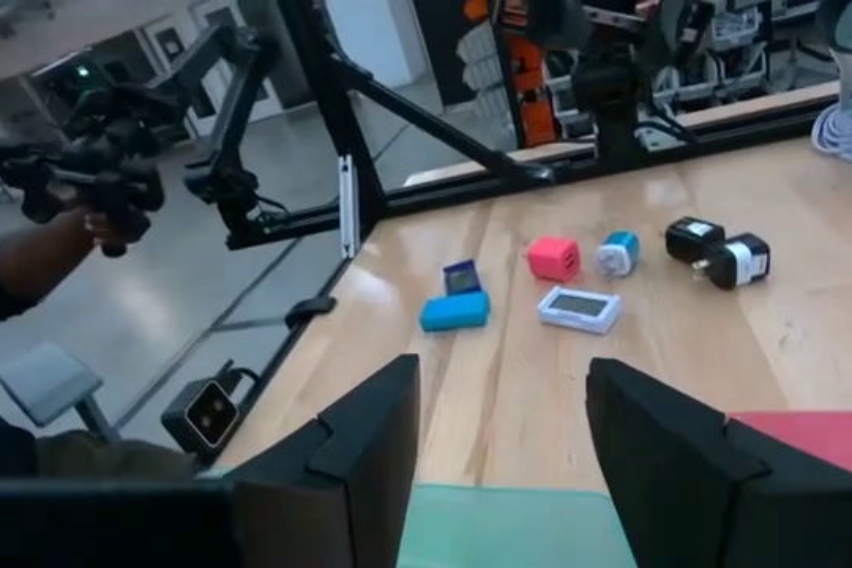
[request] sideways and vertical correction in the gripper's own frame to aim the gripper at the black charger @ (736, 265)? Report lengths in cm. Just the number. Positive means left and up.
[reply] [-21, -7]
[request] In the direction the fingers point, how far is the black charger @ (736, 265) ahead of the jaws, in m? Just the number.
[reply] 0.28
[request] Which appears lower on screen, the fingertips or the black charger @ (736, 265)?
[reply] the fingertips
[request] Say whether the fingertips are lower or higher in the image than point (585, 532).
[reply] higher
